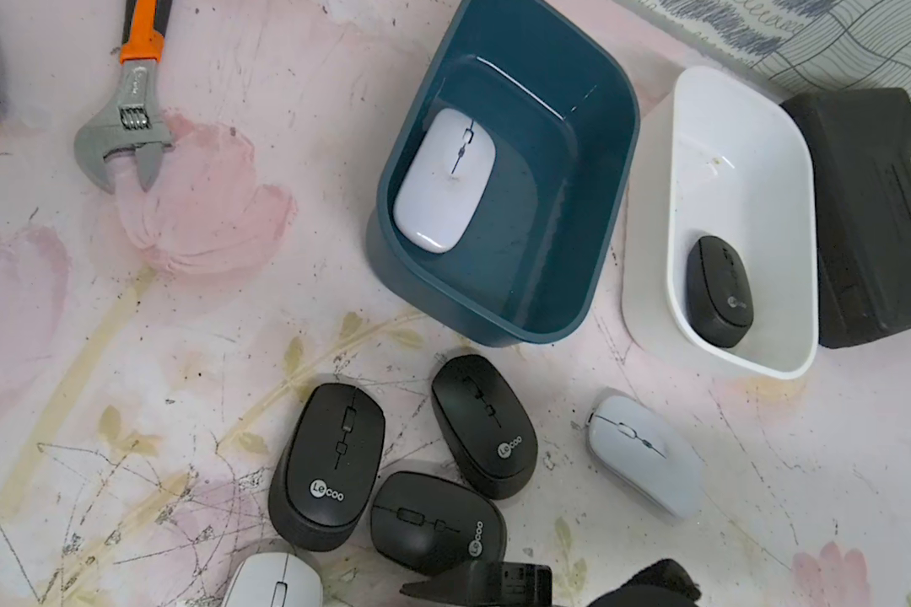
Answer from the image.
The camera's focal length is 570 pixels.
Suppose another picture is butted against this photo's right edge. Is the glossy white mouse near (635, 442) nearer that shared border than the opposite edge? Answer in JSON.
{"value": "yes"}
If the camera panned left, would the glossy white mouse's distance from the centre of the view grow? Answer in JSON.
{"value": "yes"}
